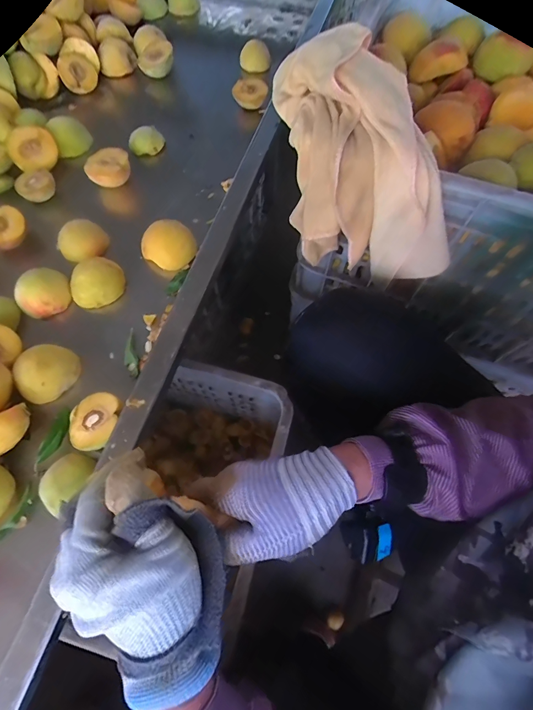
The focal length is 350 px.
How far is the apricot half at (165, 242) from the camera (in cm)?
45.1
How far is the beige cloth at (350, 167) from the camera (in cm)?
37.8
